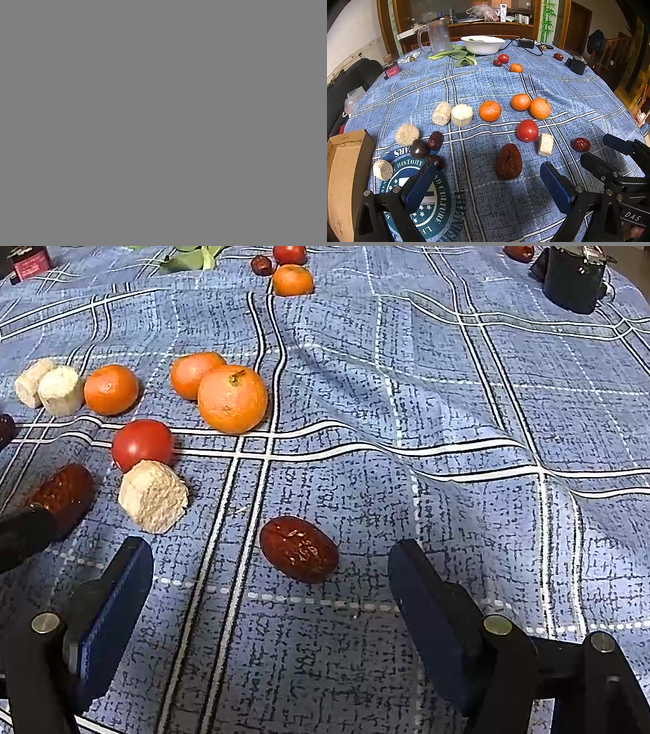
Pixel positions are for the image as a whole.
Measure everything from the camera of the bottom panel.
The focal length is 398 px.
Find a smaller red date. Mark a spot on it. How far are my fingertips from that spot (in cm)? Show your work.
Where the fingertips would meet: at (272, 546), depth ~ 12.9 cm
Smaller red date: at (297, 549), depth ~ 14.2 cm
Forward = object depth - fingertip depth = 14.2 - 12.9 = 1.3 cm
Right of the fingertips ~ 1.0 cm
Down from the fingertips ~ 0.4 cm
Distance = sqrt(forward**2 + right**2 + down**2) = sqrt(1.3**2 + 1.0**2 + 0.4**2) = 1.7 cm
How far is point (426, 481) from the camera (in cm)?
15.7
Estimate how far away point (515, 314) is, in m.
0.266
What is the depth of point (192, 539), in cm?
16.8
